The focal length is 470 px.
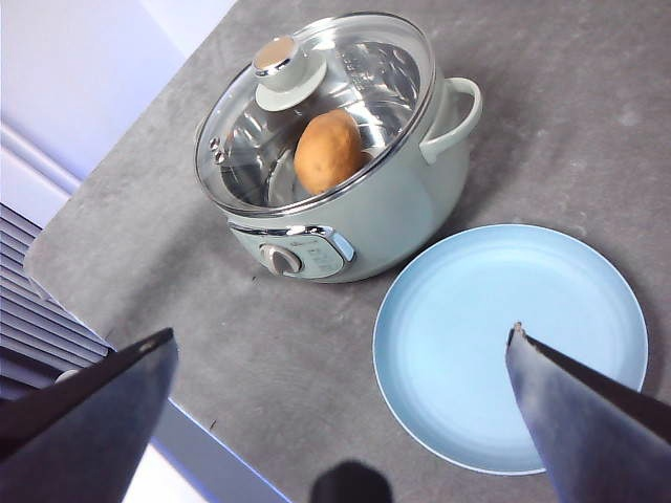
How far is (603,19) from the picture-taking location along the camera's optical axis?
52.1 centimetres

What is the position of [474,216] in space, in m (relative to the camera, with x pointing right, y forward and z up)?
(0.126, 0.459, 0.033)

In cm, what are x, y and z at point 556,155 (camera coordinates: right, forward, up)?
(20.3, 45.5, 9.1)

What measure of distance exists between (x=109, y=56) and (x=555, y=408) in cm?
136.1

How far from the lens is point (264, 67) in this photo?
38.8 centimetres

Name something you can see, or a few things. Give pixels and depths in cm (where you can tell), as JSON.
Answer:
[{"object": "table", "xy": [587, 114], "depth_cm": 46.4}, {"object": "closed lid", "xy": [314, 104]}]

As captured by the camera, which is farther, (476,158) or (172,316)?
(172,316)

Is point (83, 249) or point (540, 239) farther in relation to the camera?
point (83, 249)

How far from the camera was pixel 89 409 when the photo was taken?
0.07m

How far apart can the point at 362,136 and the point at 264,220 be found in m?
0.17

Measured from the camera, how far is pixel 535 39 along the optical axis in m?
0.55

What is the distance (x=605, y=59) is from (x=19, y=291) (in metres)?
1.50

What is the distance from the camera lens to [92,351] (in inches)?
61.30

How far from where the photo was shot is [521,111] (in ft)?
1.65

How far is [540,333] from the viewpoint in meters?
0.37

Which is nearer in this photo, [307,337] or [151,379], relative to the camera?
[151,379]

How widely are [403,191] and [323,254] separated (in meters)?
0.08

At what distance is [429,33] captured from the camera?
63.9 centimetres
